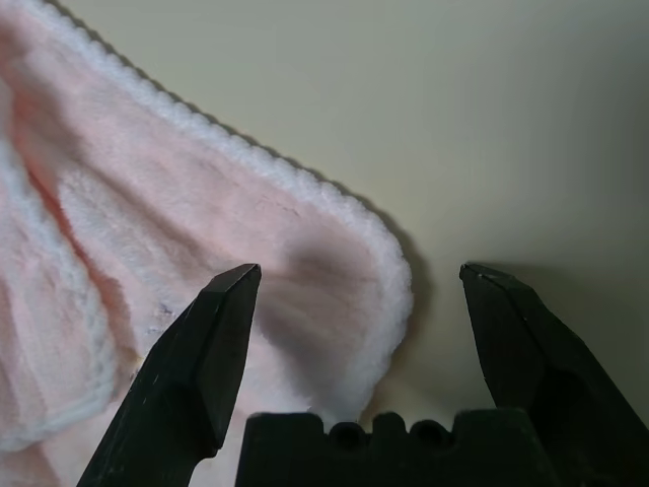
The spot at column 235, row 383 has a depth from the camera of 102 mm.
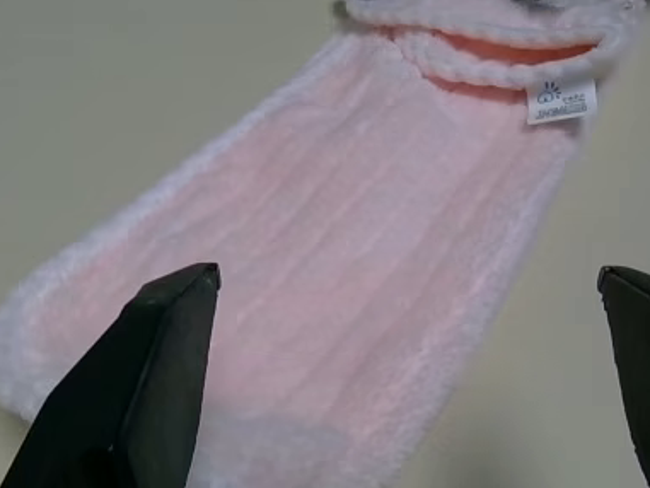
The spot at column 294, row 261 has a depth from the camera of 219 mm.
